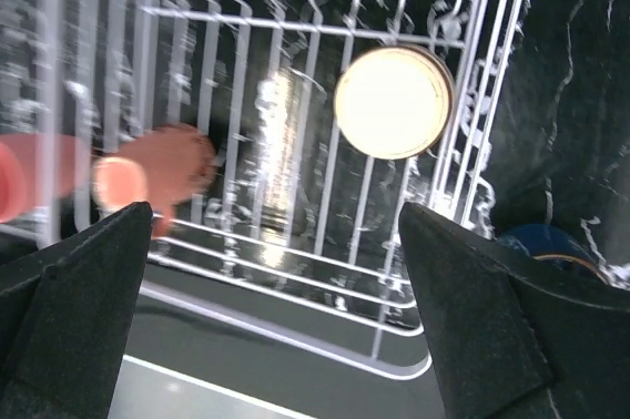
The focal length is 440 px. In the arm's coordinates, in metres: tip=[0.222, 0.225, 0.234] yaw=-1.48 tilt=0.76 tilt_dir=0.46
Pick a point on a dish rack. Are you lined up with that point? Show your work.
Dish rack: at (214, 9)
Going straight down, the gripper lands at: (369, 135)
Error right in the image ≈ -0.140 m
Error up in the image ≈ 0.111 m
Image right, in the arm's axes = (cos(yaw), sin(yaw)) = (cos(-1.48), sin(-1.48)) = (0.091, -0.996)
Image up, in the arm's axes = (-sin(yaw), cos(yaw)) = (0.996, 0.091)
Move = error right × image right + error up × image up = -0.140 × (0.091, -0.996) + 0.111 × (0.996, 0.091) = (0.098, 0.150) m
New position = tip + move = (0.222, 0.225) + (0.098, 0.150) = (0.320, 0.375) m
Distance to move = √(0.098² + 0.150²) = 0.179 m
Lined up (within 0.02 m)? 0.179 ≥ 0.02, so no
